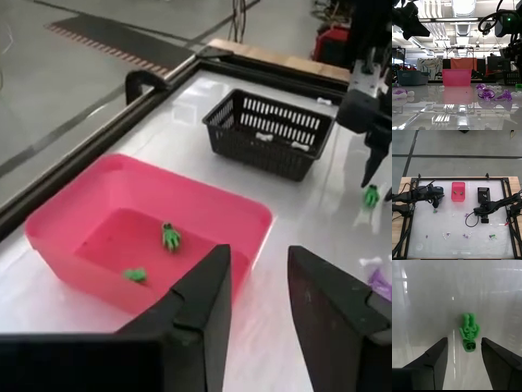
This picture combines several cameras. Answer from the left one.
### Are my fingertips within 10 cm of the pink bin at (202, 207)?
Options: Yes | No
No

